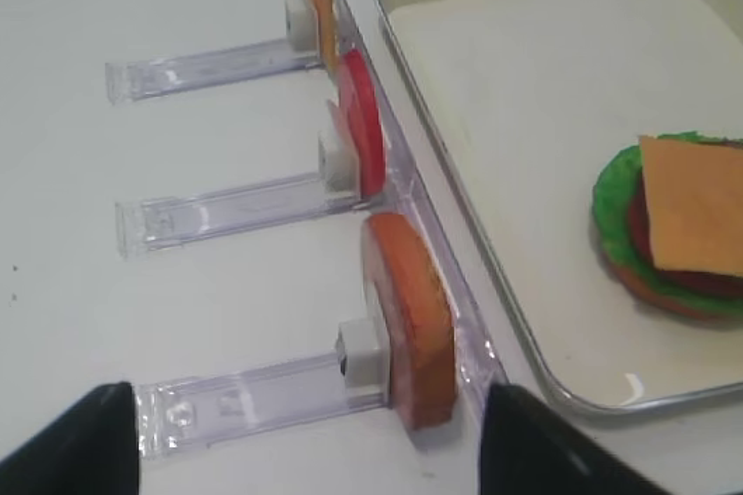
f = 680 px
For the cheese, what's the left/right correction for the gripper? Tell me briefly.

Best guess: 19.9 centimeters to the right.

